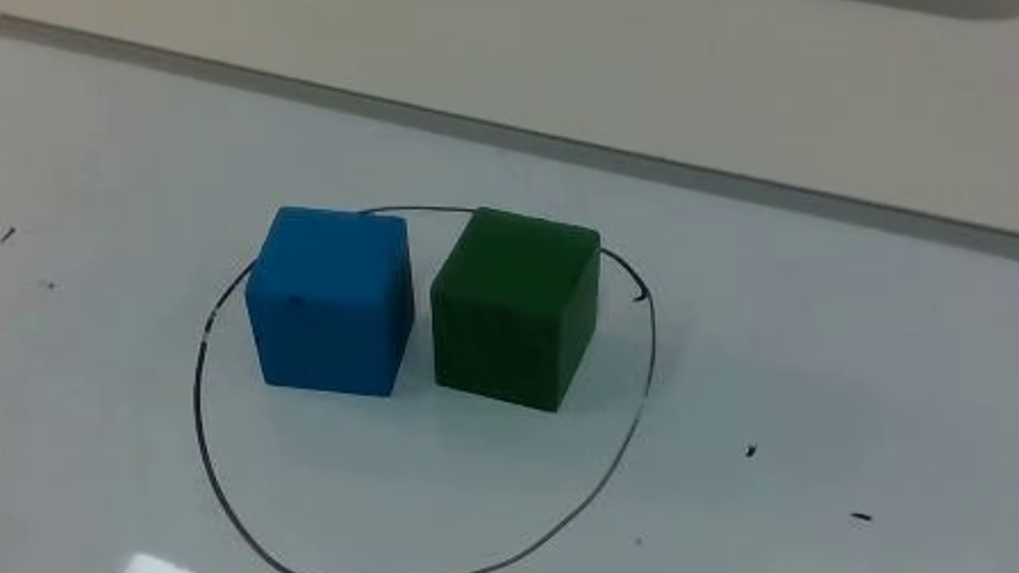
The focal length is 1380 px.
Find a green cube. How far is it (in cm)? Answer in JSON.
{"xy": [517, 292], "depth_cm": 48.5}
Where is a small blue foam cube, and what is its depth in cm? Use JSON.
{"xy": [328, 287], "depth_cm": 49.2}
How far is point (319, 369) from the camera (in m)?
0.52
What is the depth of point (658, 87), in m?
0.66
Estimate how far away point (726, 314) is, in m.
0.55
